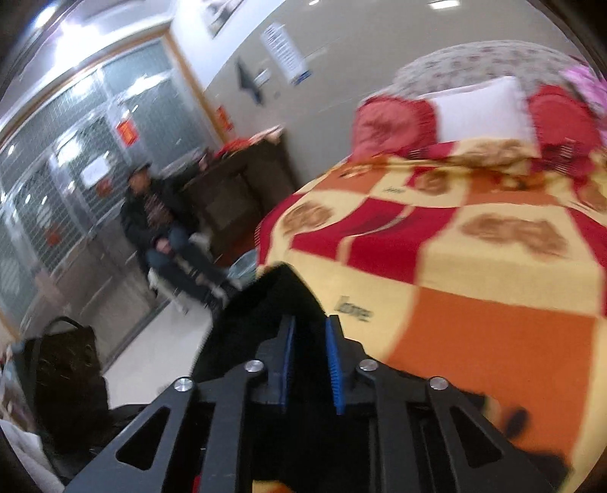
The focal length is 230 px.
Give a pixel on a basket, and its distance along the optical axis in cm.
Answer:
(243, 266), 130.5 cm

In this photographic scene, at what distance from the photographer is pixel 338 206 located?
1.998ft

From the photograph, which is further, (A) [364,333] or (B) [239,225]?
(B) [239,225]

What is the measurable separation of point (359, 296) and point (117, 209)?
2.32m

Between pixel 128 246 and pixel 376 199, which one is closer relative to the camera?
pixel 376 199

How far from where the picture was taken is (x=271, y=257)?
2.135ft

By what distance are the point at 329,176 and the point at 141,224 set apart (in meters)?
1.39

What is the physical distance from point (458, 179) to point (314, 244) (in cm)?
48.5

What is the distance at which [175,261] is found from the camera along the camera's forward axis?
4.457 ft

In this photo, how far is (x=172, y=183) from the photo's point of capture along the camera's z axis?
4.961 ft

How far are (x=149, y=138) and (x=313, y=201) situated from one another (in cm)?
214.4

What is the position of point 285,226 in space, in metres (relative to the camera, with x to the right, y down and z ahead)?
(-0.062, -0.095, 0.655)

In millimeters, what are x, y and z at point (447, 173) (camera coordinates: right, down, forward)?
(403, -251, 554)

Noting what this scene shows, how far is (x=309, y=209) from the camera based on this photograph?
2.137 ft

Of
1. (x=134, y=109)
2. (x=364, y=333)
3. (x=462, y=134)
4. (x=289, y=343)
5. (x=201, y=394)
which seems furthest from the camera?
(x=134, y=109)

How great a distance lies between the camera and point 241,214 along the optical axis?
253.4cm

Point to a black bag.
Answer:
(65,372)

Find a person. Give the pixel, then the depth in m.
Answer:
(159, 220), 1.449 m

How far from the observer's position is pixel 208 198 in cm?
147.5

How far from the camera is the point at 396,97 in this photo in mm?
679

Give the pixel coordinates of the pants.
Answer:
[281, 296]

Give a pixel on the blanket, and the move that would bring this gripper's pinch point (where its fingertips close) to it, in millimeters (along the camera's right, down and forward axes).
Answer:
(474,266), offset (182, -30, 79)
